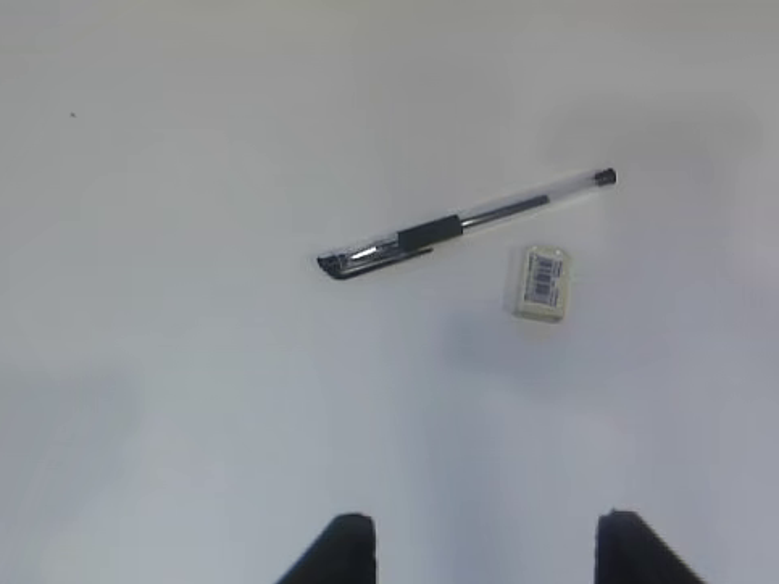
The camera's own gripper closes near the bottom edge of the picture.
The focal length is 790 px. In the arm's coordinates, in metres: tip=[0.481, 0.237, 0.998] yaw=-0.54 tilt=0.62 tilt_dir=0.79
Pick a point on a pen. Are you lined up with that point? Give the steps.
Pen: pixel (465, 223)
Going straight down, the gripper lands at: (390, 554)
Error right in the image ≈ 0.030 m
Error up in the image ≈ 0.152 m
Image right, in the arm's axes = (cos(yaw), sin(yaw)) = (cos(-0.54), sin(-0.54)) = (0.858, -0.514)
Image up, in the arm's axes = (-sin(yaw), cos(yaw)) = (0.514, 0.858)
Move = error right * image right + error up * image up = 0.030 * (0.858, -0.514) + 0.152 * (0.514, 0.858) = (0.104, 0.115) m
New position = tip + move = (0.481, 0.237) + (0.104, 0.115) = (0.585, 0.352) m
Length of the move = sqrt(0.104^2 + 0.115^2) = 0.155 m
Lined up (within 0.02 m)? 0.155 >= 0.02, so no
